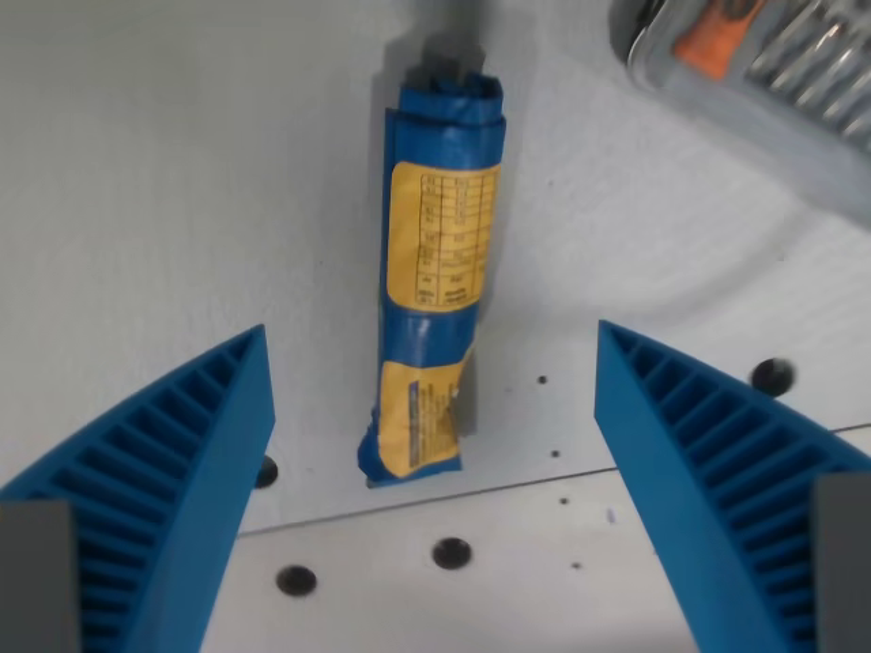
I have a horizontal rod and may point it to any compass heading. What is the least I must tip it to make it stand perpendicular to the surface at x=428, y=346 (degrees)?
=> 84
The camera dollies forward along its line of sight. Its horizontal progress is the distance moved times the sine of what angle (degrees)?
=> 27
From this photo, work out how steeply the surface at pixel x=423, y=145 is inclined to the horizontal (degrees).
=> 24
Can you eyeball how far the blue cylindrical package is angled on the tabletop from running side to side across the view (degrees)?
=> 85
